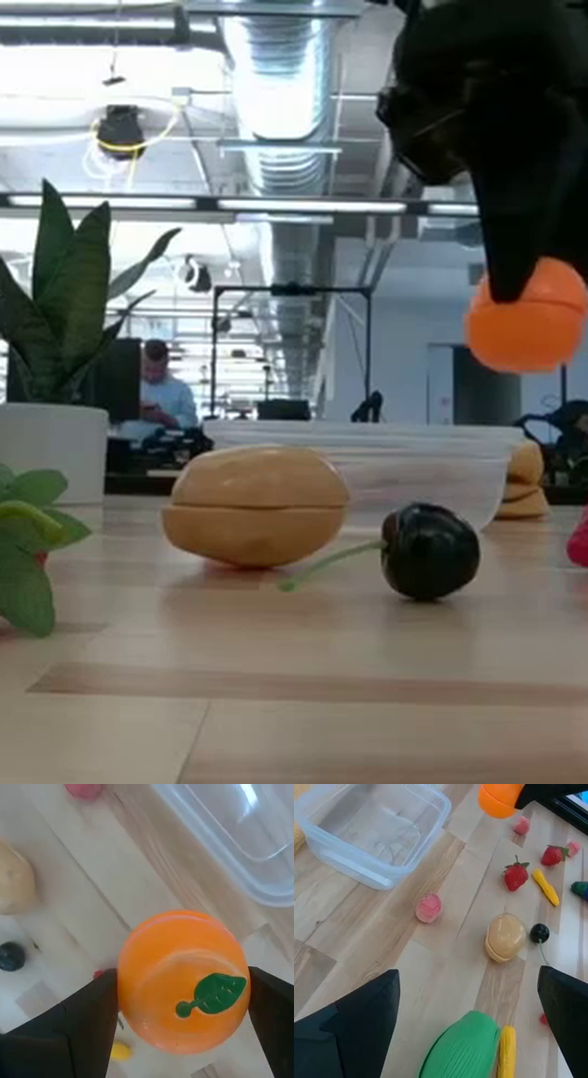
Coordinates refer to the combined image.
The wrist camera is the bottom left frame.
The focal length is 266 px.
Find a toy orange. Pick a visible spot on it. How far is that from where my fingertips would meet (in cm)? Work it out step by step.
Where the fingertips would meet: at (182, 978), depth ≈ 10.9 cm
Toy orange: at (181, 980), depth ≈ 8.6 cm
Ahead = object depth - fingertip depth = 8.6 - 10.9 = -2.3 cm
Right of the fingertips ≈ -0.3 cm
Down from the fingertips ≈ -0.3 cm
Straight-line distance = sqrt(ahead^2 + right^2 + down^2) = sqrt((-2.3)^2 + (-0.3)^2 + (-0.3)^2) = 2.3 cm
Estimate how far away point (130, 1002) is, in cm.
8.9
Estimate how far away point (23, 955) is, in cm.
22.2
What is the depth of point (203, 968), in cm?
8.6
